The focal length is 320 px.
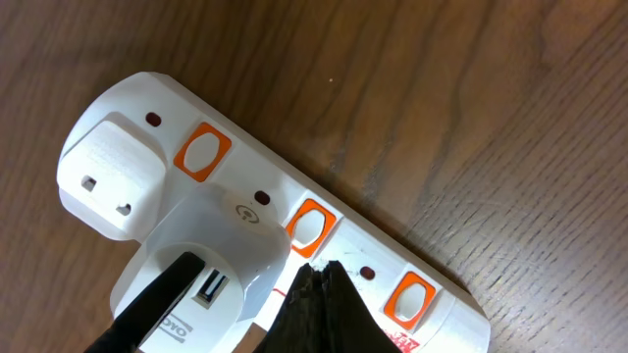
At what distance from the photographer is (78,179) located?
5.26 inches

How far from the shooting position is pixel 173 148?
13.1cm

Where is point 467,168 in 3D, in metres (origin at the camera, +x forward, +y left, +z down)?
(0.143, -0.070, -0.003)

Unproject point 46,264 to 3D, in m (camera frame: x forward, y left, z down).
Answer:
(0.185, 0.155, 0.052)

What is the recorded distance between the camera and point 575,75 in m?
0.129

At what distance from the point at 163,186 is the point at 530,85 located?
6.26 inches

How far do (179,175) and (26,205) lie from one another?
11.6 centimetres

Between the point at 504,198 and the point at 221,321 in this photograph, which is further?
the point at 504,198

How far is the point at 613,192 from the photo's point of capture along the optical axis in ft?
0.451

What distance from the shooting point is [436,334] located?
0.446ft

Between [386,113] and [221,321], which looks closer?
[221,321]

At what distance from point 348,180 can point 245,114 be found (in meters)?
0.058

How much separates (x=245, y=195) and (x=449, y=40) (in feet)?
0.350

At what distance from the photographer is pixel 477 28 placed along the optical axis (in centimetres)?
12.9

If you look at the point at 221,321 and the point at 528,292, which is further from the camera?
the point at 528,292

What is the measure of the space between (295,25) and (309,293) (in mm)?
112

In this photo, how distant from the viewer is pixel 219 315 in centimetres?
10.7

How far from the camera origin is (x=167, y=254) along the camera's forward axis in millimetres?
102

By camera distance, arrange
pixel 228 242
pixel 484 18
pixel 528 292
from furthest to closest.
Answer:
pixel 528 292 → pixel 484 18 → pixel 228 242

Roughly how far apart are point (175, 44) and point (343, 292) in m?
0.134

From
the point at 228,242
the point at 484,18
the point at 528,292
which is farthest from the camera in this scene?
the point at 528,292

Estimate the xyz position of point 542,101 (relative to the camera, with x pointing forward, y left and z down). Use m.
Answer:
(0.133, -0.097, -0.031)

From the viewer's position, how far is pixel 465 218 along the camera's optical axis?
0.485 ft
